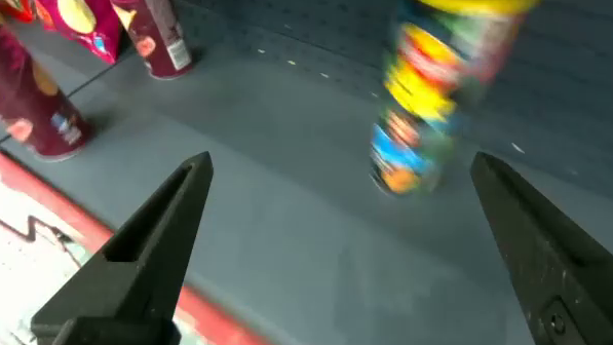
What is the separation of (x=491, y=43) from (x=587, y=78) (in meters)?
0.15

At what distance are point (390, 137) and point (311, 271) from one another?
138 millimetres

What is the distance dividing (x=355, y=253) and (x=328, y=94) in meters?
0.22

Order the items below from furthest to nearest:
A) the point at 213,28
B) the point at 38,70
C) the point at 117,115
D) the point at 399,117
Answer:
the point at 213,28 > the point at 117,115 > the point at 38,70 > the point at 399,117

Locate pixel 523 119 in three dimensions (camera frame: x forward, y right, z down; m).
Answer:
(0.335, 0.218, -0.053)

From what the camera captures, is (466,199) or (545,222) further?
(466,199)

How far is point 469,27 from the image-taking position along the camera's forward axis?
18.6 cm

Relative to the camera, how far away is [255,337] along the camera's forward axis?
272 mm

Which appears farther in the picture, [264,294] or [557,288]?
[264,294]

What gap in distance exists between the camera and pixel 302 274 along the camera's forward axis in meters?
0.30

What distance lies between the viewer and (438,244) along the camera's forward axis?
31.5 centimetres

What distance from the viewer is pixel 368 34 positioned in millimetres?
366

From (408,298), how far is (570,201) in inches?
8.04

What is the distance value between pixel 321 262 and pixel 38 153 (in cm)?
32.4

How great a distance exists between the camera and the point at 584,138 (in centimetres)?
31.3

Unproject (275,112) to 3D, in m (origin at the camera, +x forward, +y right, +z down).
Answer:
(0.424, -0.037, -0.074)

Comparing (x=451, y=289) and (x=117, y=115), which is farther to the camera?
(x=117, y=115)

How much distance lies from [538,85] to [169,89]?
41.9cm

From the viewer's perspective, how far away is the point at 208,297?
29.2 centimetres

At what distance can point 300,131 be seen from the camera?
15.89 inches

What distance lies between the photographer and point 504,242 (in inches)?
4.06

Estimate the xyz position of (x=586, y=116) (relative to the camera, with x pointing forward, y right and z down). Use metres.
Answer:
(0.300, 0.254, -0.051)

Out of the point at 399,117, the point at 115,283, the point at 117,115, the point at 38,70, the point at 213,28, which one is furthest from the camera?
the point at 213,28
